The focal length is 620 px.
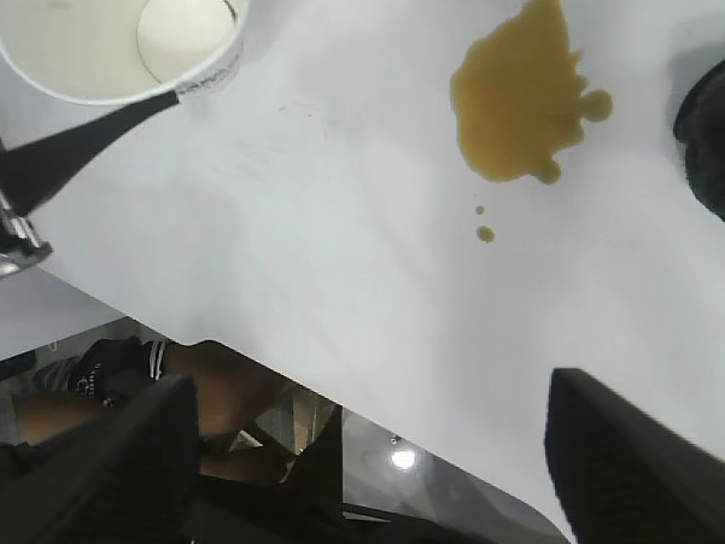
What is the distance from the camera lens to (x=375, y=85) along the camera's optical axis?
14.63 inches

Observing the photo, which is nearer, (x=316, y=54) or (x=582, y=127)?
(x=582, y=127)

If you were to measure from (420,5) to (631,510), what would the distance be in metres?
0.31

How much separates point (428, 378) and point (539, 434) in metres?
0.08

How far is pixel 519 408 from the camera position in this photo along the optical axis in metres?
0.36

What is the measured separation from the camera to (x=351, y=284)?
0.42 meters

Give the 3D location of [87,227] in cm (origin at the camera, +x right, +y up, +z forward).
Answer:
(-27.3, 4.5, 61.7)

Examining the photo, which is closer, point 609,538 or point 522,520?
point 609,538

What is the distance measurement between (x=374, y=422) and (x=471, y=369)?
105 mm

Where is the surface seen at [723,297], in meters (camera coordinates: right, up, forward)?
(0.164, -0.011, 0.286)

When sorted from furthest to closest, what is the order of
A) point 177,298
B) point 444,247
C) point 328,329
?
point 177,298
point 328,329
point 444,247

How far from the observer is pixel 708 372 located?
11.72 inches

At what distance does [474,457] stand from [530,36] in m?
0.25

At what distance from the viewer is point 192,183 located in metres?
0.50

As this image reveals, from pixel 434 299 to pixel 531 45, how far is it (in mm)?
155

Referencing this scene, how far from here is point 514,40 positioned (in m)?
0.31

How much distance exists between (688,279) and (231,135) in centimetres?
31.9

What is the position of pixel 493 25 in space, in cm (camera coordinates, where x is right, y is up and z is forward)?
(6.8, 12.7, 31.8)

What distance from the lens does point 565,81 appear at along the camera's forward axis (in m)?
0.30

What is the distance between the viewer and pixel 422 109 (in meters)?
0.36

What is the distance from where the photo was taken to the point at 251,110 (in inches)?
17.35

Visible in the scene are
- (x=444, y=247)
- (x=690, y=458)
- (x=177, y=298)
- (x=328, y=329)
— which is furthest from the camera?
(x=177, y=298)

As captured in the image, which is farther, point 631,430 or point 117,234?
point 117,234
